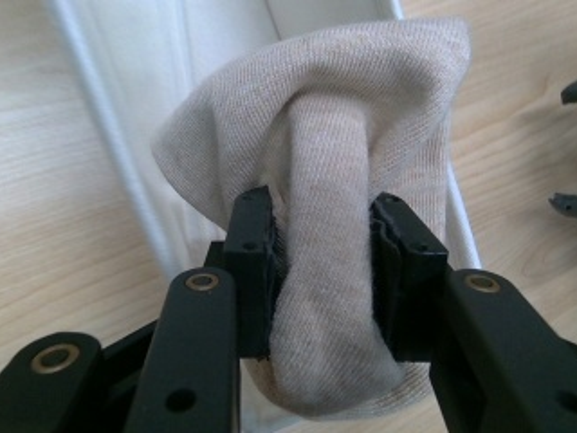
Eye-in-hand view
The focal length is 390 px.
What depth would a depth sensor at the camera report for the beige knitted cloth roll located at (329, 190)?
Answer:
0.086 m, roughly.
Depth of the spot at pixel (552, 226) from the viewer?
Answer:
Estimated at 0.305 m.
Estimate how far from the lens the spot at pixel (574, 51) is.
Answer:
I'd estimate 0.310 m.
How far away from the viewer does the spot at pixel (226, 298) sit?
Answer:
The camera is 0.069 m from the spot at pixel (226, 298).
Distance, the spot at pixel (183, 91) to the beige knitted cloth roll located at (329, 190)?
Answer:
~0.151 m
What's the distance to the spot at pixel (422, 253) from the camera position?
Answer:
0.078 m.
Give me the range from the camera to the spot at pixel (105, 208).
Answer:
It's 0.198 m away.
